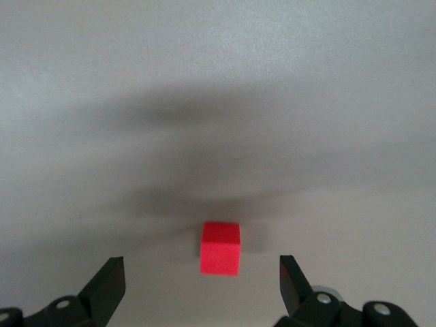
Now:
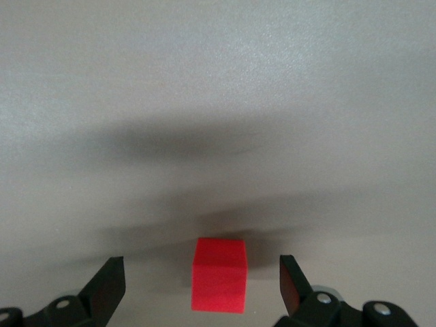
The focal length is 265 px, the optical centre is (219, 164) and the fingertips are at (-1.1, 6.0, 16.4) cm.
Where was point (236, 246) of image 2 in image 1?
[234, 228]
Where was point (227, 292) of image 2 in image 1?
[227, 262]
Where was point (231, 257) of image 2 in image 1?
[230, 236]
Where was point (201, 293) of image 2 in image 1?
[207, 263]
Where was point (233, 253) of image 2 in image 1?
[231, 233]
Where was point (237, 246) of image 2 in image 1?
[235, 228]
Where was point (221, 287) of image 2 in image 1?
[222, 259]
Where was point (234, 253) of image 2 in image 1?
[232, 233]
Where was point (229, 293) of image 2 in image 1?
[228, 263]
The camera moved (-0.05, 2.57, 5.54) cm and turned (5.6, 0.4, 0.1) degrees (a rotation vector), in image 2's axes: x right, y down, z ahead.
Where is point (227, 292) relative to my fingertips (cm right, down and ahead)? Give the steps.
In image 1: (227, 262)
Lens distortion: small
With the camera's turn undone = (227, 262) rotated by (-5.6, -0.4, -0.1) degrees = (226, 293)
Shift in x = 226 - 227 = -1 px, too small to triangulate
Depth ≈ 16.7 cm
Right of the camera = (x - centre x) × depth / focal length = (227 - 219) × 16.7 / 265 = 0.5 cm
Down from the camera = (y - centre y) × depth / focal length = (292 - 164) × 16.7 / 265 = 8.1 cm
From the fingertips = (right, down, depth) - fingertips = (0.5, 8.1, 16.7) - (-1.1, 6.0, 16.4) = (1.6, 2.1, 0.3) cm
Between the fingers? no
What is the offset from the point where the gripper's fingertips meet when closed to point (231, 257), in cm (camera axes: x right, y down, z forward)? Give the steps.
In image 1: (230, 236)
Lens distortion: small
With the camera's turn undone = (230, 236) rotated by (-5.6, -0.4, -0.1) degrees = (229, 265)
Shift in y = 265 - 257 = 8 px, too small to triangulate
Depth ≈ 17.3 cm
Right of the camera = (x - centre x) × depth / focal length = (231 - 219) × 17.3 / 265 = 0.8 cm
Down from the camera = (y - centre y) × depth / focal length = (257 - 164) × 17.3 / 265 = 6.1 cm
From the fingertips = (right, down, depth) - fingertips = (0.8, 6.1, 17.3) - (-1.1, 6.0, 16.4) = (1.9, 0.1, 0.9) cm
Between the fingers? maybe
